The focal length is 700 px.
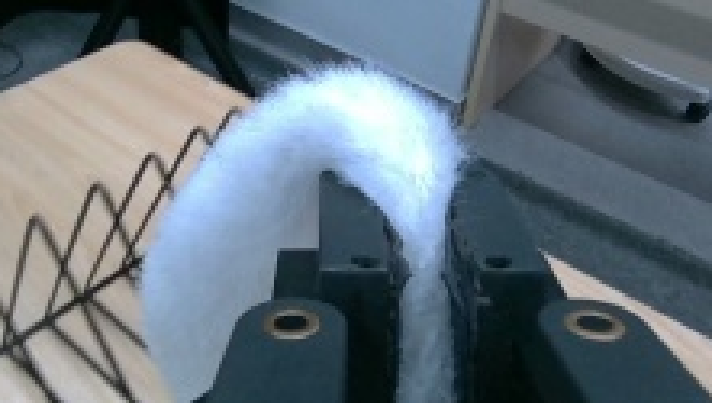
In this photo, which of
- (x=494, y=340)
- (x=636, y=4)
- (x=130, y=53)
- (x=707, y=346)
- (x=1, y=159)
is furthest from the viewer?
(x=636, y=4)

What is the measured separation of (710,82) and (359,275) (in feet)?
4.712

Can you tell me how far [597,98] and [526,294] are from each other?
1901 mm

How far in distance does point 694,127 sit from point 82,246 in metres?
1.676

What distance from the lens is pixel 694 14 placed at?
128.1 cm

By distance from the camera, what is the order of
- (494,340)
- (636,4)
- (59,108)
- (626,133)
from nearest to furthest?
1. (494,340)
2. (59,108)
3. (636,4)
4. (626,133)

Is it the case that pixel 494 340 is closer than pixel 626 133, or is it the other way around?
pixel 494 340

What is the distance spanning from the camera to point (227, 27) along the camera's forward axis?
1.815 meters

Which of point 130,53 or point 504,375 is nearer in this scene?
point 504,375

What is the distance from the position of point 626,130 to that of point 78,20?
5.046 ft

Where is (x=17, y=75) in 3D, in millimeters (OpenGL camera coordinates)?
(-874, 325, -1774)

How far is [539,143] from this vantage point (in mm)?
1680

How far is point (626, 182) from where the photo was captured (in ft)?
5.232

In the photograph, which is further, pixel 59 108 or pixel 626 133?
pixel 626 133

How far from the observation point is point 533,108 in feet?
5.874

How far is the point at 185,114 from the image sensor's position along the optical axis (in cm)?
66.7

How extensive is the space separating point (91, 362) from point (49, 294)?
0.069 metres

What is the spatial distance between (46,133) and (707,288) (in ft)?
4.067

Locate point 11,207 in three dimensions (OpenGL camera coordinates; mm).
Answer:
(-274, -5, -551)

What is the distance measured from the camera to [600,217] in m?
1.500

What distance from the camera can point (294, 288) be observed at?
0.284 feet

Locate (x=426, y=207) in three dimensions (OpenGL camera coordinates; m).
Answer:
(0.010, -0.001, -0.096)

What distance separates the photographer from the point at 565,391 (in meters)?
0.065
